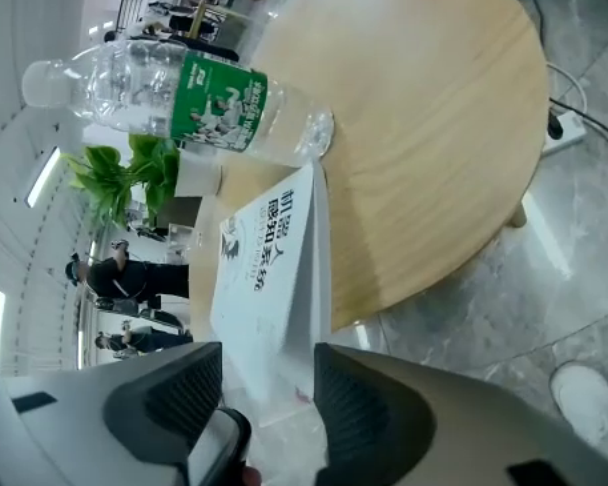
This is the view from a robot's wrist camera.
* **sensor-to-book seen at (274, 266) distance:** 18 cm.
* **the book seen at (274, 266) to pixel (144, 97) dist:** 16 cm.
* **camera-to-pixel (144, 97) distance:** 8 cm.
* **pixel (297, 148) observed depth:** 15 cm.
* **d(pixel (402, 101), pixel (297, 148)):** 8 cm.
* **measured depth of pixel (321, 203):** 16 cm.
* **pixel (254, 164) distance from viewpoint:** 27 cm.
